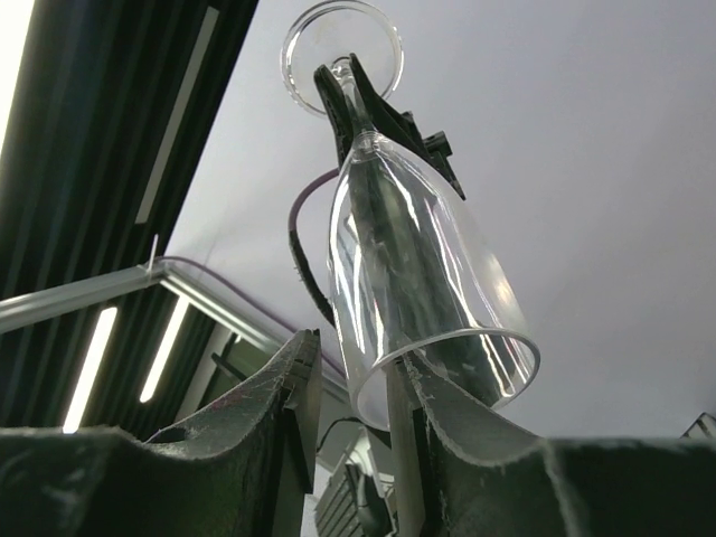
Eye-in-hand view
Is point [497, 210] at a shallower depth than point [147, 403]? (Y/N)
Y

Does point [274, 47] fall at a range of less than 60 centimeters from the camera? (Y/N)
N

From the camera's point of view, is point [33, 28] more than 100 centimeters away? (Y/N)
Y

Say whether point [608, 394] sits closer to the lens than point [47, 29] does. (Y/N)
Y

